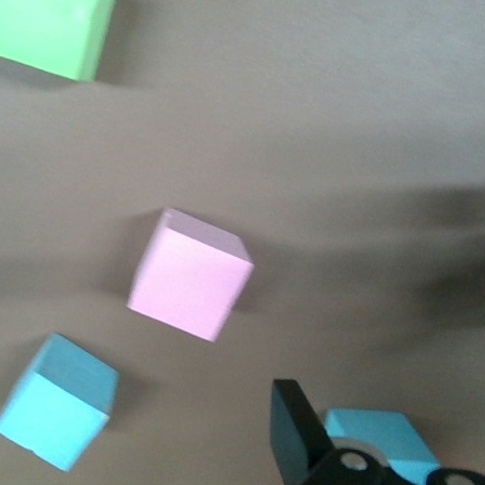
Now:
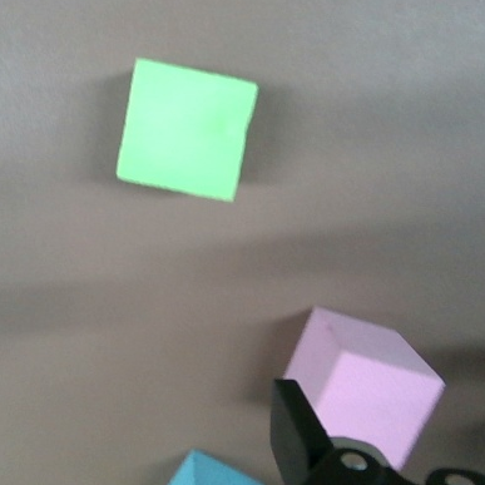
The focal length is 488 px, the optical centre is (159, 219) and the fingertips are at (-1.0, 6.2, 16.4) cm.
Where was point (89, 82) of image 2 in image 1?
out of view
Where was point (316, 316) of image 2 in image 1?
[165, 214]
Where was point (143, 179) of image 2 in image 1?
out of view
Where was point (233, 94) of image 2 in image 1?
out of view
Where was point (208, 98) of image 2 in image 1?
out of view
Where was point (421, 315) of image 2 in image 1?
[259, 222]
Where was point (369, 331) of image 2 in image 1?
[207, 228]
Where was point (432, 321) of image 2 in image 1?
[269, 228]
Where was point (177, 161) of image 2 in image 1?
[29, 38]
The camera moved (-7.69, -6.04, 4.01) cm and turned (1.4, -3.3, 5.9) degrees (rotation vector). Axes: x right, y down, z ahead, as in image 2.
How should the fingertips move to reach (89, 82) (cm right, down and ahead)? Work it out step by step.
Same point in image 1: out of view, so can't triangulate
Estimated depth: about 29.4 cm
Right of the camera = (x - centre x) * depth / focal length = (89 - 159) * 29.4 / 488 = -4.2 cm
Down from the camera = (y - centre y) * depth / focal length = (82 - 219) * 29.4 / 488 = -8.3 cm
Offset = (right, down, depth) - fingertips = (-4.2, -8.3, 29.4) - (-1.0, 6.2, 16.4) = (-3.2, -14.5, 13.0) cm
Would the fingertips close on that exact spot? no
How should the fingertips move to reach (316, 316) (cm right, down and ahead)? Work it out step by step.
Same point in image 1: (165, 214)
Lens distortion: small
With the camera's turn undone = (165, 214) rotated by (-1.4, 3.3, -5.9) degrees = (193, 224)
Parallax in x = 193 - 316 = -123 px
Pixels from centre = 193 - 159 = 34 px
Depth = (focal length * move right - pixels from centre * move ahead) / parallax = (488 * (-7.69) - 34 * 4.01) / (-123) = (-3752.72 - 136.34) / (-123) = -3889.06 / (-123) = 31.6 cm
Right of the camera = (x - centre x) * depth / focal length = (316 - 159) * 31.6 / 488 = 10.2 cm
Down from the camera = (y - centre y) * depth / focal length = (316 - 219) * 31.6 / 488 = 6.3 cm
Offset = (right, down, depth) - fingertips = (10.2, 6.3, 31.6) - (-1.0, 6.2, 16.4) = (11.2, 0.1, 15.2) cm
Would the fingertips close on that exact spot? no
